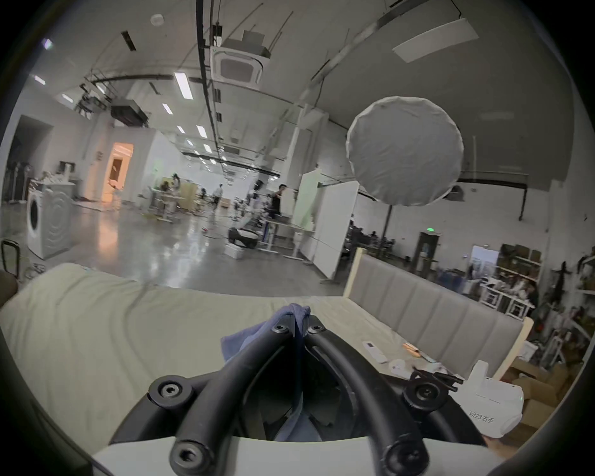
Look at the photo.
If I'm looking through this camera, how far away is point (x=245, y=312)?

81 centimeters, roughly.

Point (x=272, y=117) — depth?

596 centimeters, roughly.

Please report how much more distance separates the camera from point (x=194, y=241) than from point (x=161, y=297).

278 centimeters behind.

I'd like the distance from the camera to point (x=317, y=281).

About 298 centimeters from the camera.

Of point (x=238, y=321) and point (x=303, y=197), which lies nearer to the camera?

Point (x=238, y=321), I think.

